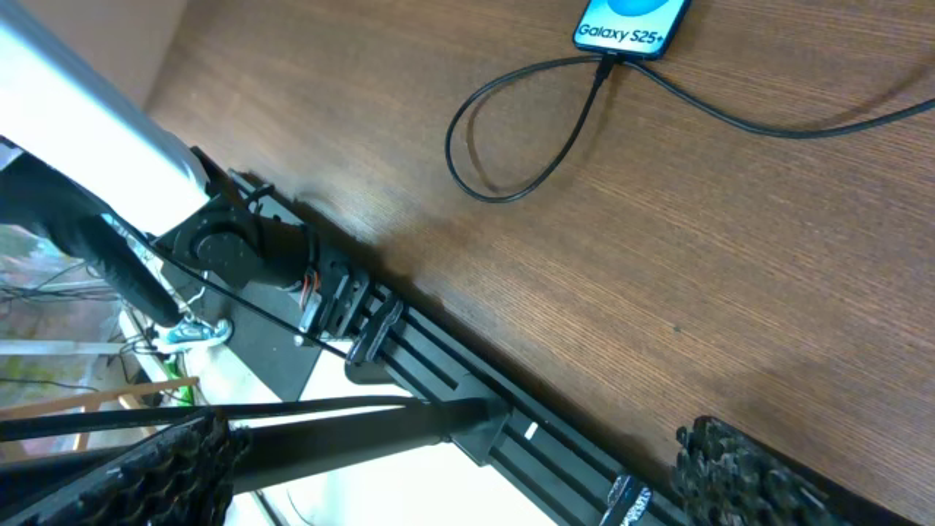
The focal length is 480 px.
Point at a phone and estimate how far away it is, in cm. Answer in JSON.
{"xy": [628, 28], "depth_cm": 34.7}
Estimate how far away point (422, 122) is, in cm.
45.6
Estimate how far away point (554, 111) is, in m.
0.38
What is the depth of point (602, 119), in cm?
35.9
